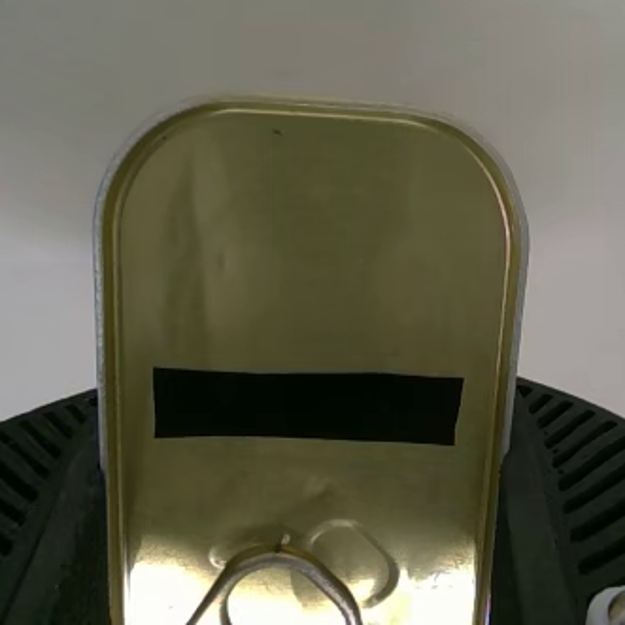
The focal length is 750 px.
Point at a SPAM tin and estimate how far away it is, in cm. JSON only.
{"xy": [306, 278], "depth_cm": 9.5}
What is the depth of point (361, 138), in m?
0.093
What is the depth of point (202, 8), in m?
0.184
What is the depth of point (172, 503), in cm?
9.9
